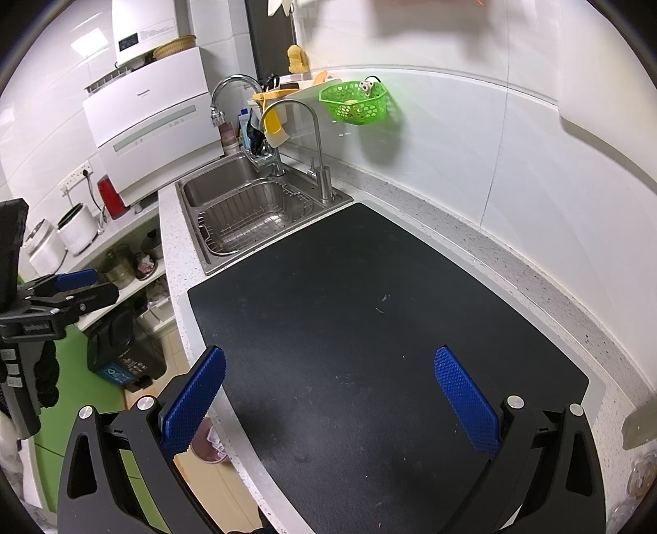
<question>Estimate depth: the table located at (513, 263).</question>
<answer>14.5 inches</answer>
<question>What's the distance from my viewpoint to pixel (506, 207)?</question>
<answer>13.5 inches</answer>
<question>Please report the distance between the lens and pixel (496, 256).</question>
<answer>15.6 inches</answer>
